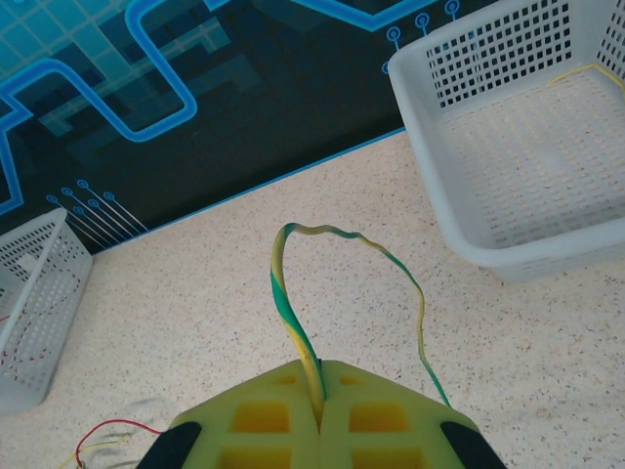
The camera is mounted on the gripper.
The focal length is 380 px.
- the surface at (259, 127) to the surface at (46, 23) dist: 0.281 m
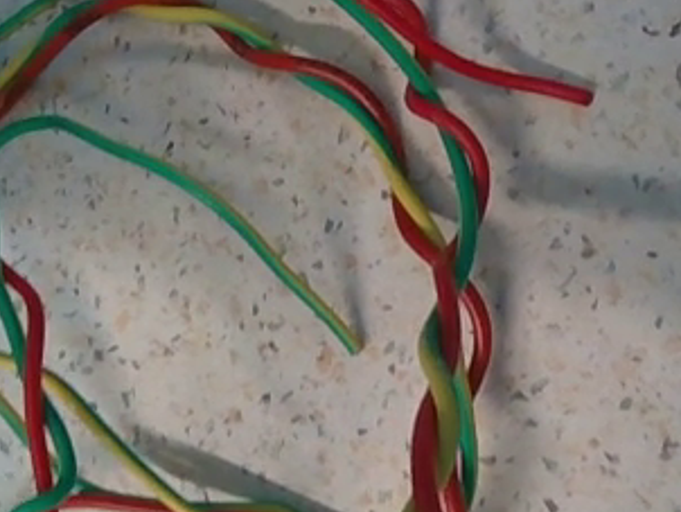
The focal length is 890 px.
- the surface at (646, 418) to the surface at (50, 226) dist: 0.143 m
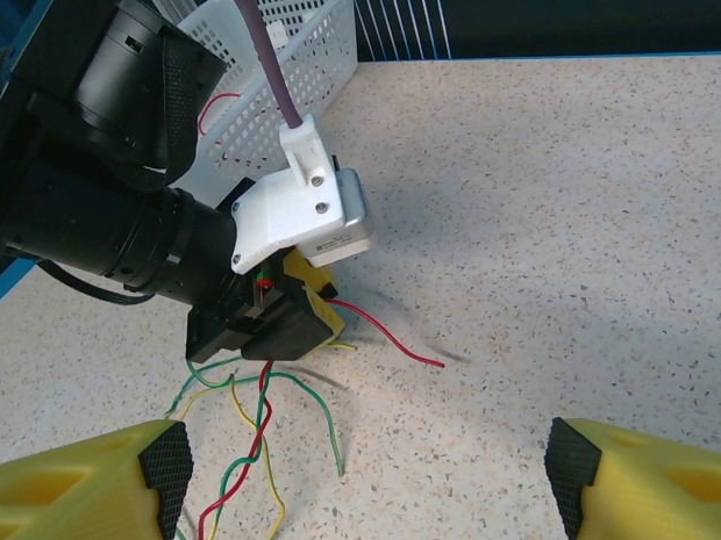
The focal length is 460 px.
- the surface at (533, 458) to the surface at (309, 88) dist: 0.407 m
